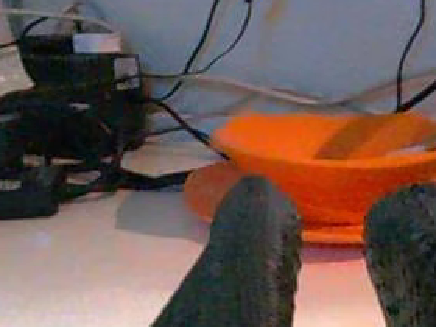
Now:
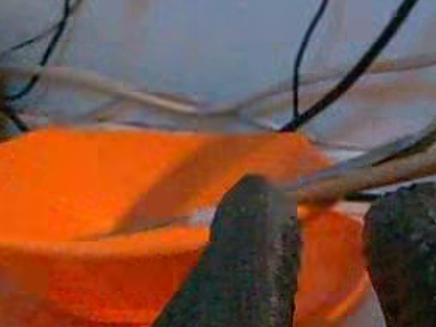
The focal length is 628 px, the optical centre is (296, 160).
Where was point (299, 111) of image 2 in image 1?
[403, 99]
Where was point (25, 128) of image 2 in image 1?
[182, 121]
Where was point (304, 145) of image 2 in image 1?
[424, 119]
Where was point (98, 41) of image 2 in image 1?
[234, 53]
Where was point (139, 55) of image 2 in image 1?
[268, 63]
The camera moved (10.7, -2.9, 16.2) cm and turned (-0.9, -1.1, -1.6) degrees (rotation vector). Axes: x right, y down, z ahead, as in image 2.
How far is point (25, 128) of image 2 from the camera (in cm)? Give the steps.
In image 1: (182, 121)
Lens distortion: small
Corrected for the turn = (182, 121) rotated by (0.9, 1.1, 1.6) degrees = (196, 108)
Disparity in x = 196 − 25 = 171 px
Pixels from centre = 196 − 296 = -100 px
Depth = (focal length × move right − pixels from centre × move ahead) / disparity = (628 × 10.7 − (-100) × 16.2) / 171 = (6719.6 − (-1620)) / 171 = 8339.6 / 171 = 48.8 cm
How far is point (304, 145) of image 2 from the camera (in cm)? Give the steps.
In image 1: (424, 119)
Lens distortion: small
Corrected for the turn = (424, 119) rotated by (0.9, 1.1, 1.6) degrees = (438, 113)
Disparity in x = 438 − 304 = 134 px
Pixels from centre = 438 − 296 = 142 px
Depth = (focal length × move right − pixels from centre × move ahead) / disparity = (628 × 10.7 − 142 × 16.2) / 134 = (6719.6 − 2300.4) / 134 = 4419.2 / 134 = 33.0 cm
